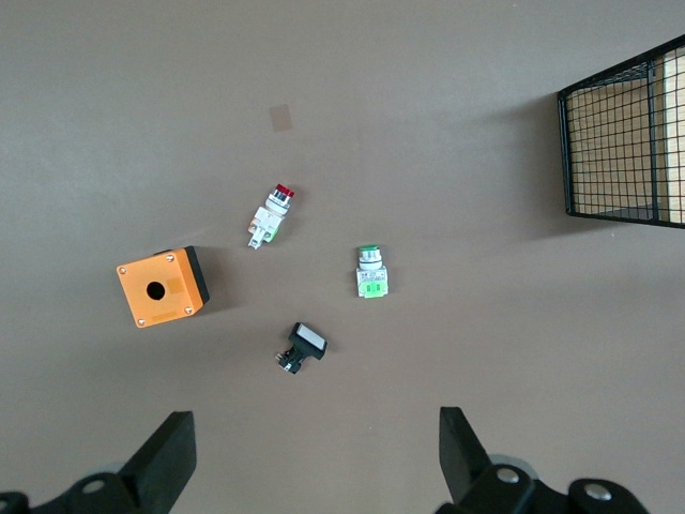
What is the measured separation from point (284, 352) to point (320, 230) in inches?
6.73

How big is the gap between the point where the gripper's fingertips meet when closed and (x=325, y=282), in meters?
0.384

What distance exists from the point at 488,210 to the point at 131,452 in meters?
0.595

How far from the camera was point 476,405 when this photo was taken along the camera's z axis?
581mm

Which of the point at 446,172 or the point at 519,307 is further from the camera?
the point at 519,307

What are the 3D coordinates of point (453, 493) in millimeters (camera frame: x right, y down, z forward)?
(33, 72, 128)

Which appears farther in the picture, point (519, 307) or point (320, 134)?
point (519, 307)

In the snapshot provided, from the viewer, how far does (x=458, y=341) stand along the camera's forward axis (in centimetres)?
56.4

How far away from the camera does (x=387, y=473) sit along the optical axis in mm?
598

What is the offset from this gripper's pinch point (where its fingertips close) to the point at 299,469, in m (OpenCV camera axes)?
(-0.057, 0.237, 0.429)

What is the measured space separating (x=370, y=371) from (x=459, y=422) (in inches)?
17.49

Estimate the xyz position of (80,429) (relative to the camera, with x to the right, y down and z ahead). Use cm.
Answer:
(-37.1, 23.5, 57.5)

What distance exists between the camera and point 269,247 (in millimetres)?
536

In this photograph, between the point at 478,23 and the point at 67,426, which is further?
the point at 67,426

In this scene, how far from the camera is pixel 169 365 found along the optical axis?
1.842 feet

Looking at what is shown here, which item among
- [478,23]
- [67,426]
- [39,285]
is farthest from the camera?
[67,426]

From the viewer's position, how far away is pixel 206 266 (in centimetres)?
53.8

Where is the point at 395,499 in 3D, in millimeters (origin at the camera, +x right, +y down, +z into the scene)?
(73, 350, 606)

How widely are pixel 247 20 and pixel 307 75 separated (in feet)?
0.305

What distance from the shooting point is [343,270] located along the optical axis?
544mm

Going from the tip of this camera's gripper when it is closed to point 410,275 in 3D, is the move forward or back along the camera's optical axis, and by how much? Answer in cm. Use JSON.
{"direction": "forward", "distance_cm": 38.2}

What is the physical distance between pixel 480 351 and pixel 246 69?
0.472 metres

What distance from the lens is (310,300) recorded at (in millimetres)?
550

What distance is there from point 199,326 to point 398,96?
39.0 centimetres

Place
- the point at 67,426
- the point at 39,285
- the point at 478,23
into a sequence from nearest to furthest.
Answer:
the point at 478,23 < the point at 39,285 < the point at 67,426

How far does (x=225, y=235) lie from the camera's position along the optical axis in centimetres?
53.2

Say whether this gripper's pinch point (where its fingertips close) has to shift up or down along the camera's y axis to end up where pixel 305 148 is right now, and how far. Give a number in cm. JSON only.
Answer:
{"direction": "up", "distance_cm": 20.3}
